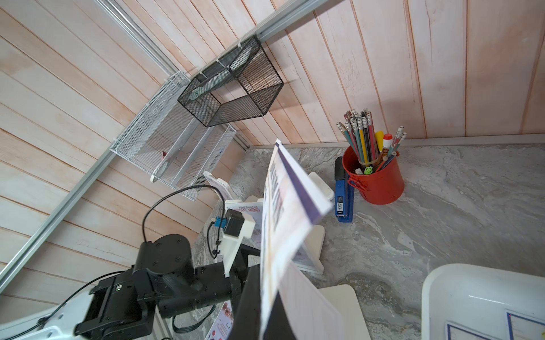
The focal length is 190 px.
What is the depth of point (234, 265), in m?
0.309
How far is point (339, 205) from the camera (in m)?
0.456
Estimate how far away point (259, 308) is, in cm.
6.6
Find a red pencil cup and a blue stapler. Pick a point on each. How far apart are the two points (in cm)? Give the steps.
Red pencil cup: at (381, 187), depth ≈ 38.6 cm
Blue stapler: at (343, 188), depth ≈ 46.3 cm
Offset across the image ≈ 4.5 cm
Depth offset = 46.3 - 38.6 = 7.7 cm
Straight-line distance = sqrt(offset across the image^2 + depth offset^2) = sqrt(4.5^2 + 7.7^2) = 8.9 cm
